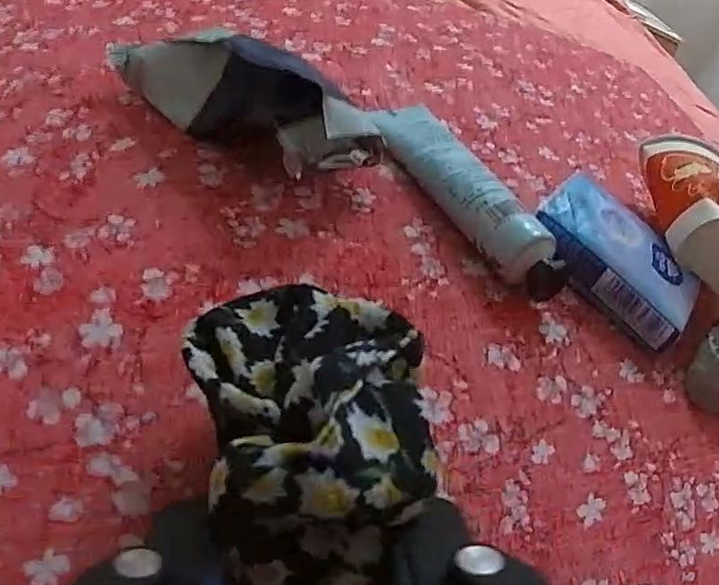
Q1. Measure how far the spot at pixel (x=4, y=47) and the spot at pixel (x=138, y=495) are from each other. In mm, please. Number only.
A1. 241

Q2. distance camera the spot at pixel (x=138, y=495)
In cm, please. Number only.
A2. 11.9

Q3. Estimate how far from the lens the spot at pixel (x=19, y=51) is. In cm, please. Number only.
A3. 22.6

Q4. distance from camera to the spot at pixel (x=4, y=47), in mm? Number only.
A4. 227

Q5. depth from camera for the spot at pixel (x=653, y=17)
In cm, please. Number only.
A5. 215.5

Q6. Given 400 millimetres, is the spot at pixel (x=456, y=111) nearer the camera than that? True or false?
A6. True

